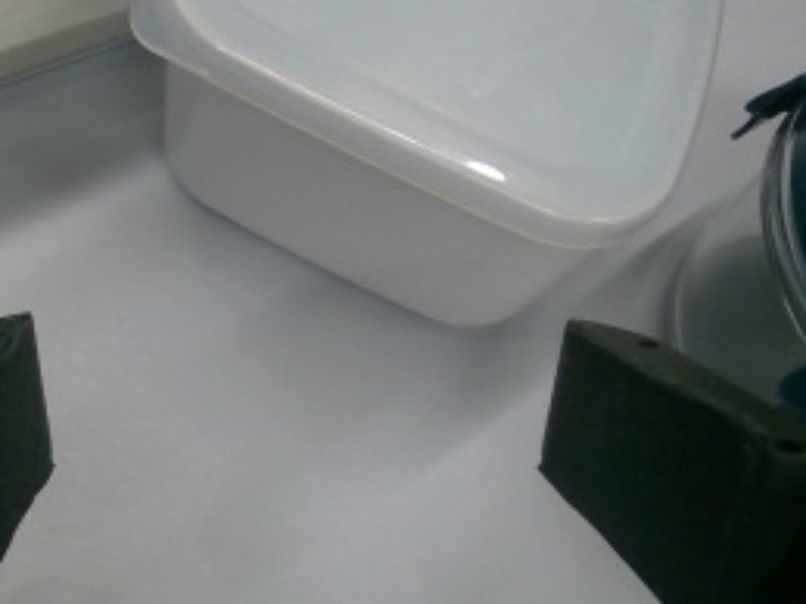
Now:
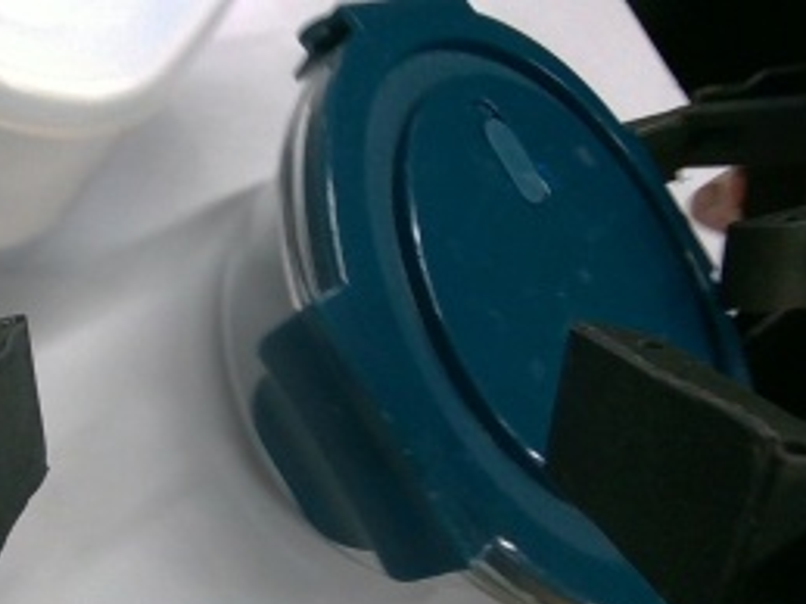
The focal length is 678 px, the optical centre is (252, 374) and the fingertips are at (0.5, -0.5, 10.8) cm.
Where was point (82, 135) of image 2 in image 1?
[603, 246]
